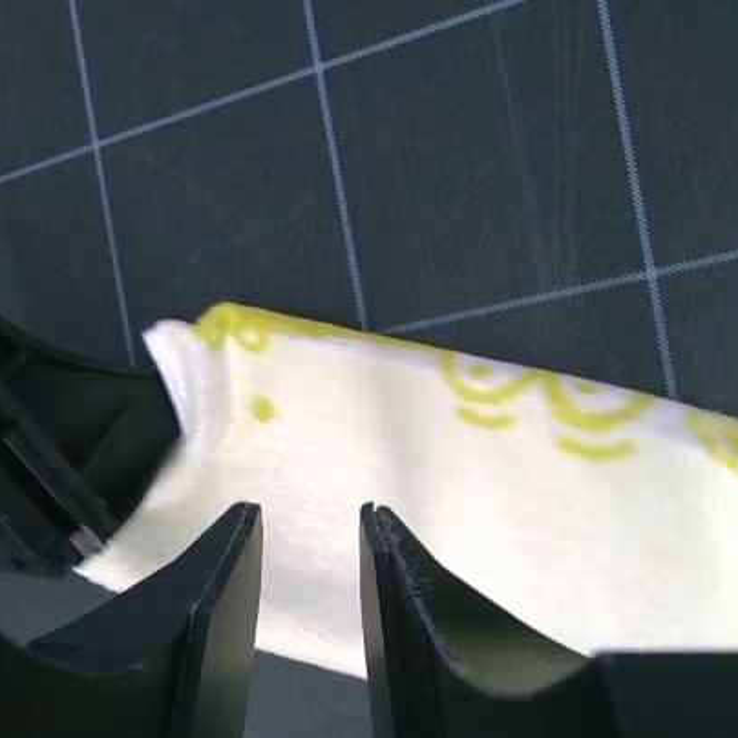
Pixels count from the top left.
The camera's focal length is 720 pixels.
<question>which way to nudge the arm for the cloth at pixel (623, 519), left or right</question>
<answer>Looks like right.</answer>
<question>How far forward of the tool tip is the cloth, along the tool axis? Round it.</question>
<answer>Still 5cm.</answer>
